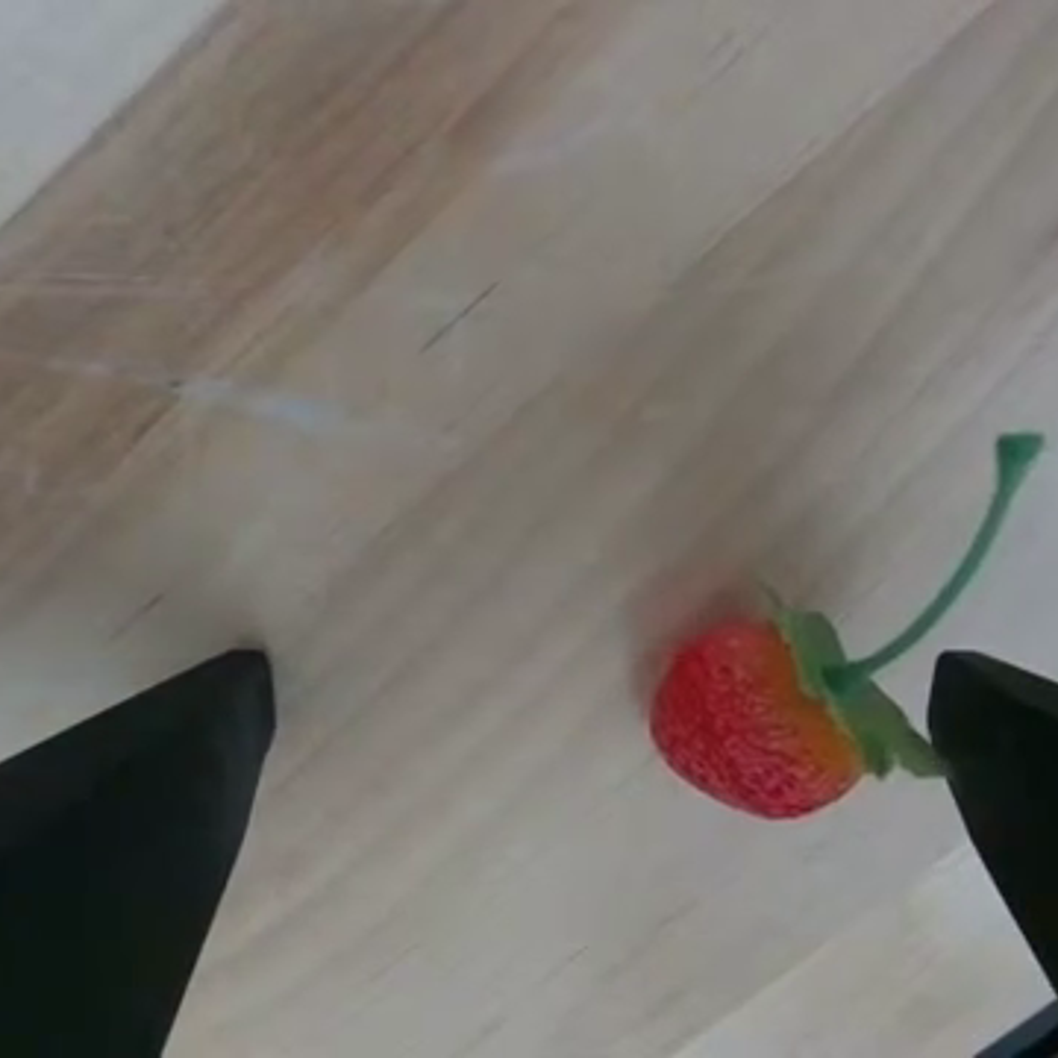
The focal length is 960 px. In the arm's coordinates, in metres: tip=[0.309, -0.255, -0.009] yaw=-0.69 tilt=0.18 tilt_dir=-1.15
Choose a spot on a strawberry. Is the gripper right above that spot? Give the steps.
Strawberry: pixel (756, 721)
Spot straight below the gripper: (595, 683)
Gap right in the picture ≈ 0.015 m
Gap up in the picture ≈ 0.002 m
Picture right, in the arm's axes = (cos(yaw), sin(yaw)) = (cos(-0.69), sin(-0.69)) = (0.771, -0.637)
Picture up, in the arm's axes = (-sin(yaw), cos(yaw)) = (0.637, 0.771)
Move = gap right * picture right + gap up * picture up = 0.015 * (0.771, -0.637) + 0.002 * (0.637, 0.771) = (0.013, -0.008) m
Goal = tip + move = (0.309, -0.255) + (0.013, -0.008) = (0.322, -0.263) m
Length of the move = sqrt(0.013^2 + (-0.008)^2) = 0.015 m
Lined up (within 0.02 m)? 0.015 < 0.02, so yes
